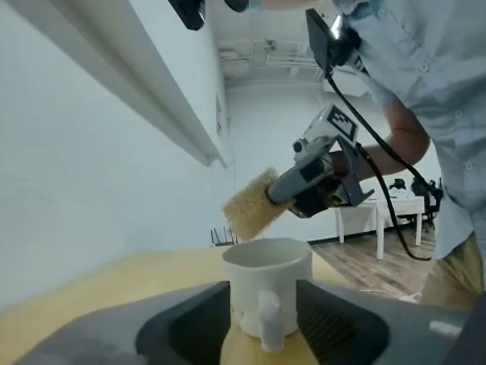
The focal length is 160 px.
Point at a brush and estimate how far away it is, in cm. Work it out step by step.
Pixel: (249, 211)
Endpoints: (244, 188), (272, 222)
Span in pixels = sqrt((272 - 244)^2 + (222 - 188)^2) = 44 px
True span ≈ 5.0 cm
Depth = focal length * true span / span in pixels = 160 * 5.0 / 44 = 18.2 cm
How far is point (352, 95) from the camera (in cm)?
245.1
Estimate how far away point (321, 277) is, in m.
0.257
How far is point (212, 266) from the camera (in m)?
0.366
